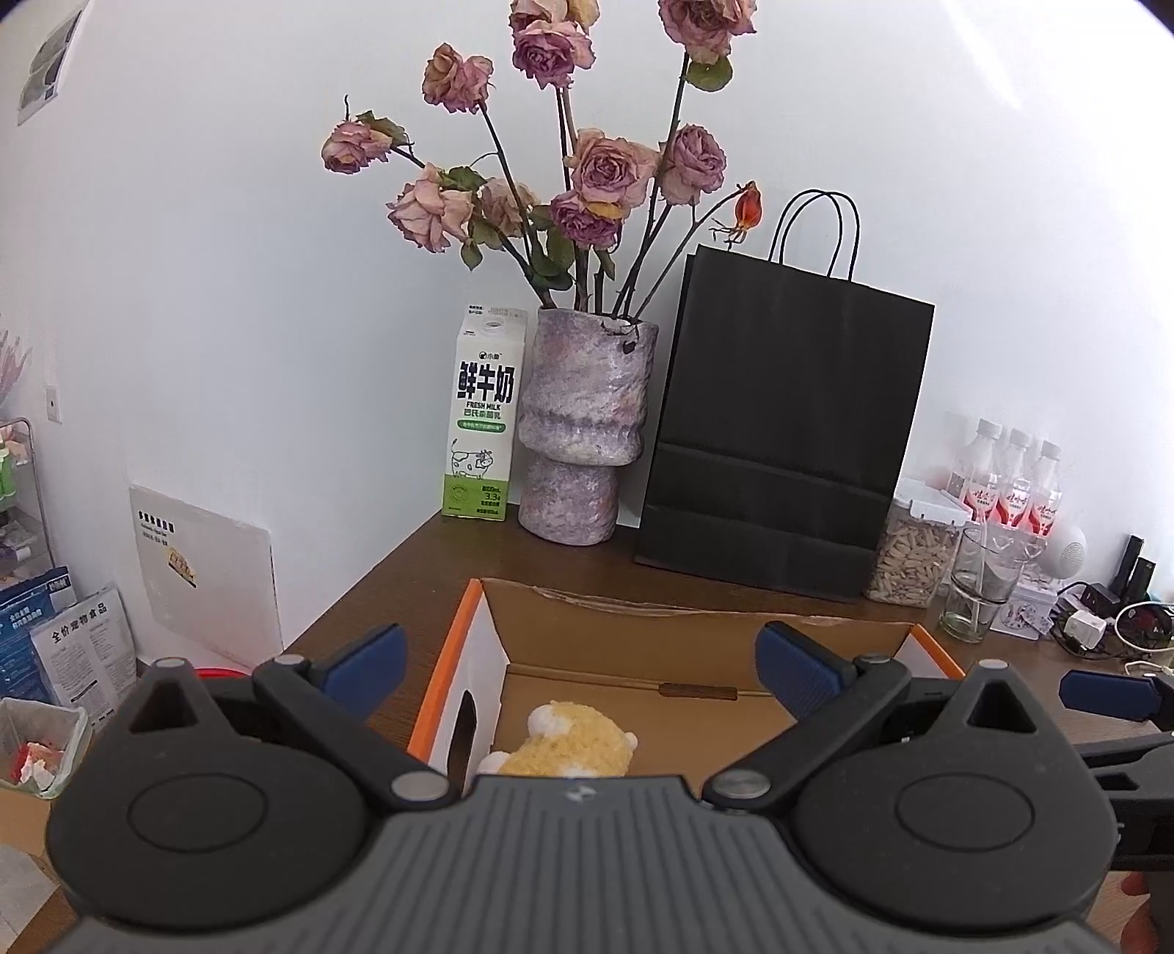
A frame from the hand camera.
Q: Checking: how far is the milk carton from my camera right now in cm?
A: Its depth is about 56.1 centimetres.
Q: Checking: how far is the white plastic bottle located at (x=976, y=478) from my camera right now in cm?
A: Its depth is about 55.0 centimetres.
Q: Checking: how far is the cardboard box located at (x=670, y=674) from my camera right now in cm?
A: Its depth is about 37.3 centimetres.
Q: how long is the thing, the milk carton
(Unit: cm)
A: Around 23.6 centimetres, longest side.
Q: What's the minimum gripper opening that fits around the milk carton in cm?
A: About 7.0 centimetres, judging by the image.
Q: What's the 3D distance the white plastic bottle located at (x=976, y=478) to the milk carton located at (x=491, y=346) in cm?
A: I get 59.7 centimetres.
